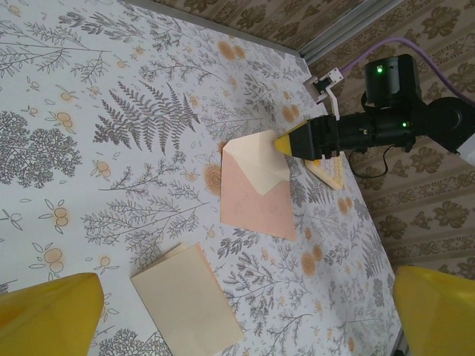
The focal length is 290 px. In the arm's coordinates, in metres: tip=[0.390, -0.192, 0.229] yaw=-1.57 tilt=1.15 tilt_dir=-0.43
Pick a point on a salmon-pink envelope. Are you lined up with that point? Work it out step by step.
Salmon-pink envelope: pixel (256, 202)
Going straight down, the gripper lands at: (63, 319)
Offset right in the picture ≈ 0.223 m
Offset up in the picture ≈ 0.174 m
Picture right, in the arm's axes = (cos(yaw), sin(yaw)) = (cos(-1.57), sin(-1.57)) = (0.001, -1.000)
Picture up, in the arm's axes = (-sin(yaw), cos(yaw)) = (1.000, 0.001)
Move = offset right × picture right + offset up × picture up = 0.223 × (0.001, -1.000) + 0.174 × (1.000, 0.001) = (0.174, -0.223) m
Goal = tip + move = (0.390, -0.192) + (0.174, -0.223) = (0.564, -0.415) m
Distance to move = √(0.174² + (-0.223)²) = 0.283 m
Lined up (within 0.02 m)? 0.283 ≥ 0.02, so no
